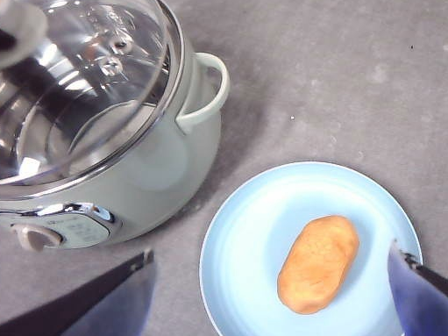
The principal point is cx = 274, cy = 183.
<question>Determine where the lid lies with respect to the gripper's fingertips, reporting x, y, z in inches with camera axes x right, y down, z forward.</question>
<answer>[-9.0, -4.7, 12.2]</answer>
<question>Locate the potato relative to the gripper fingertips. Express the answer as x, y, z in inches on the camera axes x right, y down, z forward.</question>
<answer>[1.5, 1.3, 7.4]</answer>
